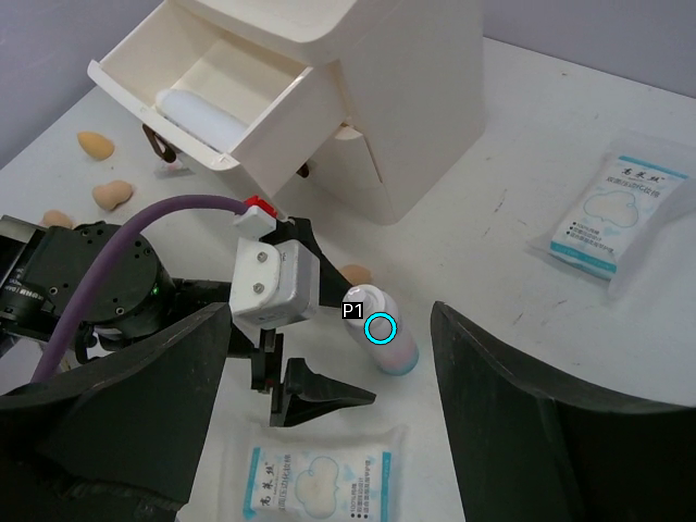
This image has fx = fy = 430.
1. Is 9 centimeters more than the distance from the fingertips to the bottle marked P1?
no
